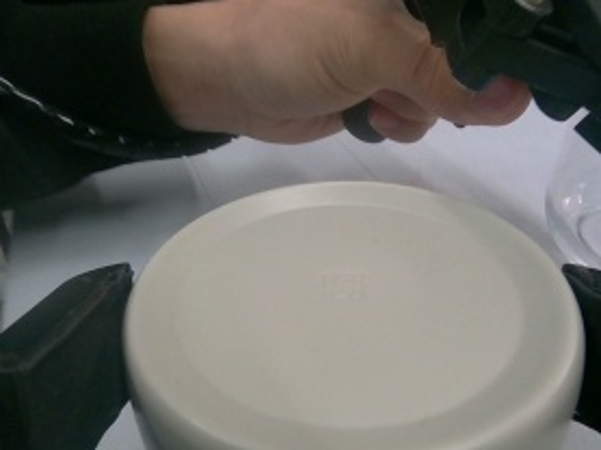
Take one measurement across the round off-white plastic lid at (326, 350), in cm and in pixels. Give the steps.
Actual span ≈ 6.9 cm
Endpoints: (126, 350), (582, 350)
Span in pixels = 582 − 126 = 456 px
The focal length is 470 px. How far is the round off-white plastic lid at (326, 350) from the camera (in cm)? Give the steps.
Distance = focal length × actual span / span in pixels = 470 × 6.9 / 456 = 7.1 cm
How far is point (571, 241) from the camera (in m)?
0.222
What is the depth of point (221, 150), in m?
0.305
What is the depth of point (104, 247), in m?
0.240
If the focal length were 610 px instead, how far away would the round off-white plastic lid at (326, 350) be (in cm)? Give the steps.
Distance = focal length × actual span / span in pixels = 610 × 6.9 / 456 = 9.2 cm
